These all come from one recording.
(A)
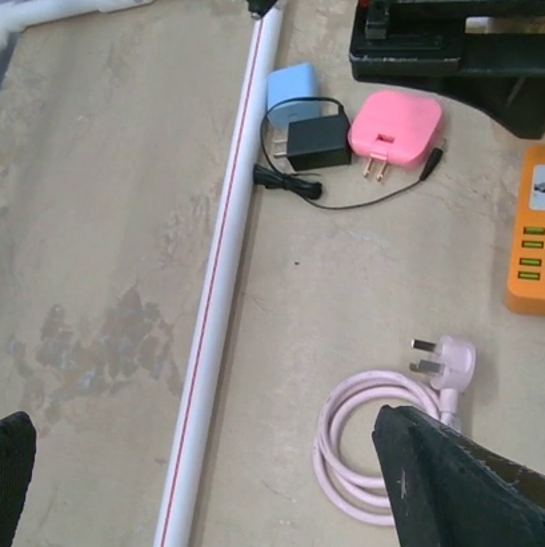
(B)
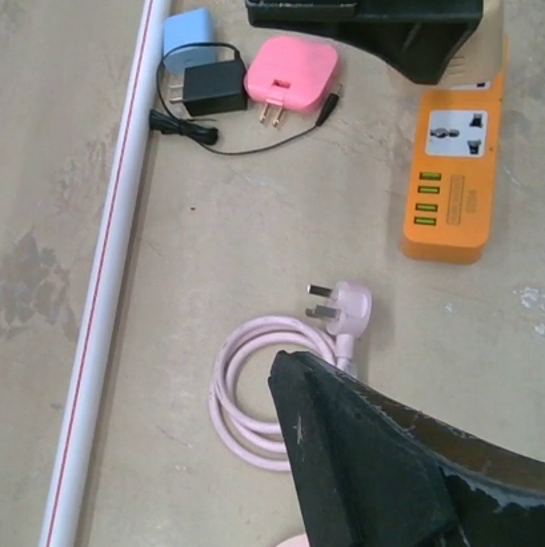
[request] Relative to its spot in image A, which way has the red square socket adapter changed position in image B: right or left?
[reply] left
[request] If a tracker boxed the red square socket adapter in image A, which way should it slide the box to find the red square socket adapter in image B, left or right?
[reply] left
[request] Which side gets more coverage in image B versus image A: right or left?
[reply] right
